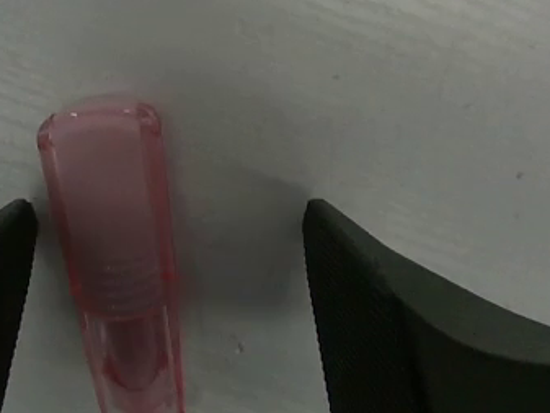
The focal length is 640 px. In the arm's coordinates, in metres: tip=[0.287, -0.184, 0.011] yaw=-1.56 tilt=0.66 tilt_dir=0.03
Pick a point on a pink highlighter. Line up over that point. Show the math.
Pink highlighter: at (113, 270)
Where the gripper would land: (161, 248)
Gap right in the image ~ -0.010 m
Gap up in the image ~ -0.003 m
Image right, in the arm's axes = (cos(yaw), sin(yaw)) = (cos(-1.56), sin(-1.56)) = (0.011, -1.000)
Image up, in the arm's axes = (-sin(yaw), cos(yaw)) = (1.000, 0.011)
Move = gap right * image right + gap up * image up = -0.010 * (0.011, -1.000) + (-0.003) * (1.000, 0.011) = (-0.003, 0.010) m
Target = tip + move = (0.287, -0.184) + (-0.003, 0.010) = (0.284, -0.174) m
Distance to move = sqrt((-0.003)**2 + 0.010**2) = 0.010 m
Lined up before moving (within 0.02 m)? 0.010 < 0.02, so yes
